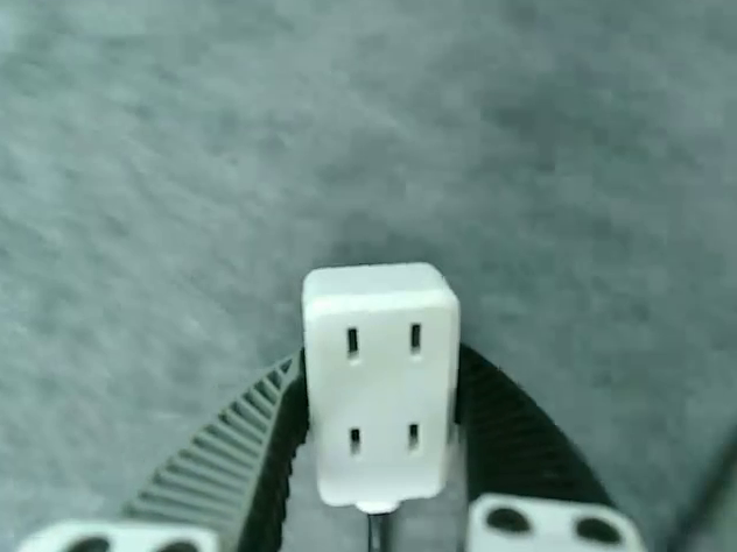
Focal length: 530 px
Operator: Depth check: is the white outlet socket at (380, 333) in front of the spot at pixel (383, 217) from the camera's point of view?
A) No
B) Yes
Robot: B
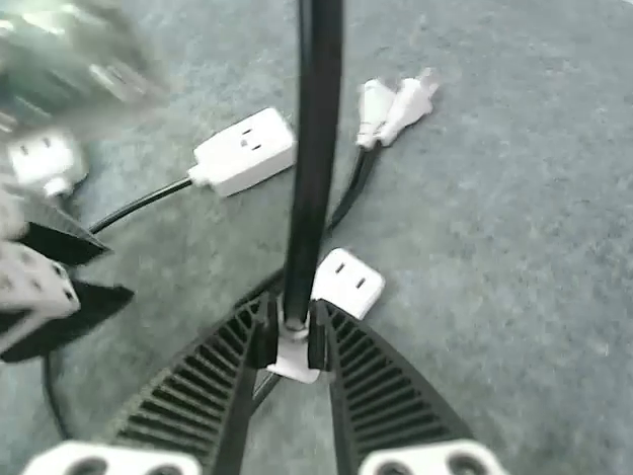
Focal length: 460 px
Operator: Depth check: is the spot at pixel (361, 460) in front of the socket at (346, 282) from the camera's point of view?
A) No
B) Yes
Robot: B
